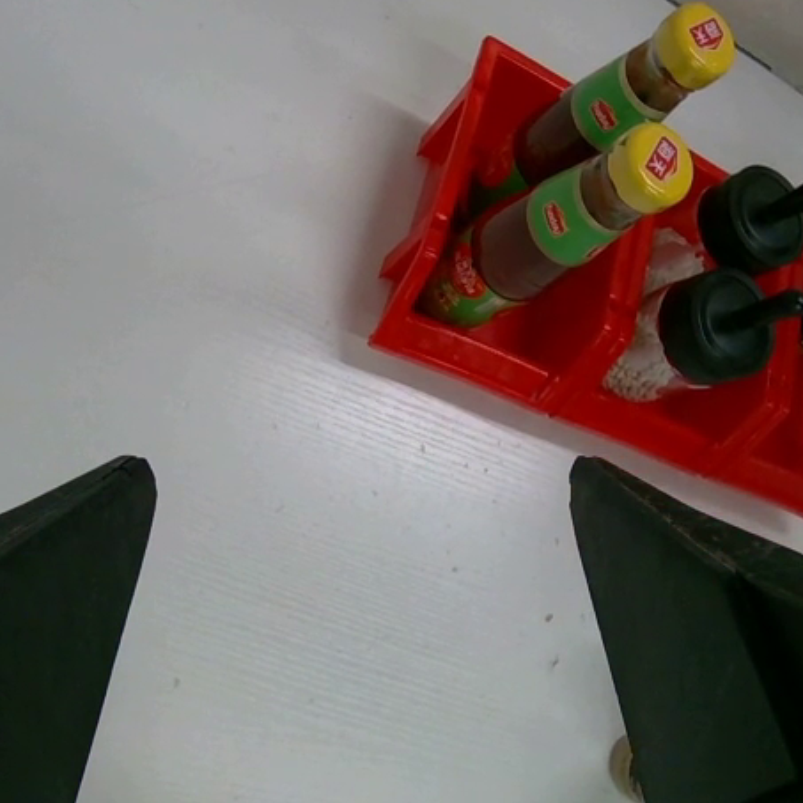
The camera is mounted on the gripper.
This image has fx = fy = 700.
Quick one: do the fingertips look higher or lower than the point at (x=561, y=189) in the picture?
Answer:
lower
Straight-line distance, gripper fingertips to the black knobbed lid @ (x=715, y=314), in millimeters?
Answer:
291
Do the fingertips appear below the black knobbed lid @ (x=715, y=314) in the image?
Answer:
yes
